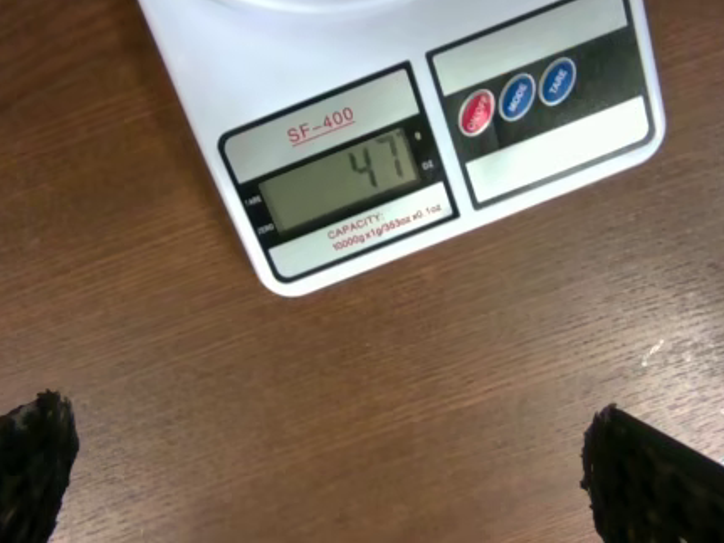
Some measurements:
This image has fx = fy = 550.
Check the distance from my fingertips to the display.
[a] 2.3 inches
[b] 4.2 inches
b
How should I move, left or right, to get my gripper in line with the white scale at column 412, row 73?
[a] right
[b] left
a
To point my fingers straight at the white scale, up or down in my image?
[a] up
[b] down
a
